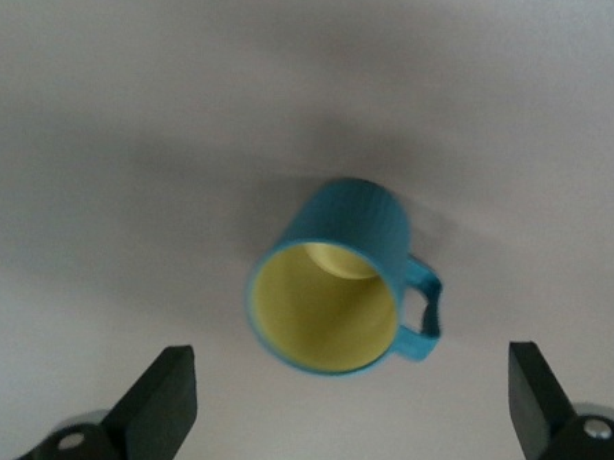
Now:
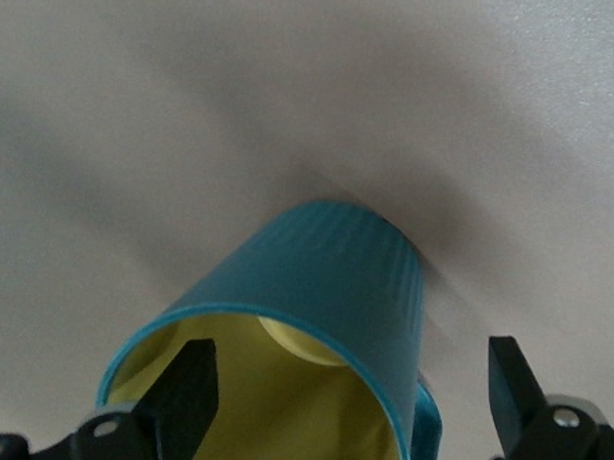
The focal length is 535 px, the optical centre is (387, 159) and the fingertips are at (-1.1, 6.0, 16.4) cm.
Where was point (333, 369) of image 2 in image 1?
[366, 281]
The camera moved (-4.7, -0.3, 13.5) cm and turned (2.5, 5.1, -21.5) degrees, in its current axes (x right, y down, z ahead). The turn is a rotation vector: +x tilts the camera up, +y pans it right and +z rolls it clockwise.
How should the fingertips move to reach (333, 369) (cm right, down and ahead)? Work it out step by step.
In image 1: (366, 281)
Lens distortion: small
Corrected for the turn = (366, 281) rotated by (-2.5, -5.1, 21.5) degrees = (270, 281)
Shift in y = 281 - 369 = -88 px
Pixels from centre = 281 - 159 = 122 px
Depth = (focal length × move down - pixels from centre × move ahead) / shift = (535 × (-0.3) - 122 × 13.5) / (-88) = (-160.5 - 1647) / (-88) = -1807.5 / (-88) = 20.5 cm
Right of the camera = (x - centre x) × depth / focal length = (333 - 387) × 20.5 / 535 = -2.1 cm
Down from the camera = (y - centre y) × depth / focal length = (369 - 159) × 20.5 / 535 = 8.0 cm
Offset = (right, down, depth) - fingertips = (-2.1, 8.0, 20.5) - (-1.1, 6.0, 16.4) = (-1.0, 2.0, 4.1) cm
Between the fingers? no
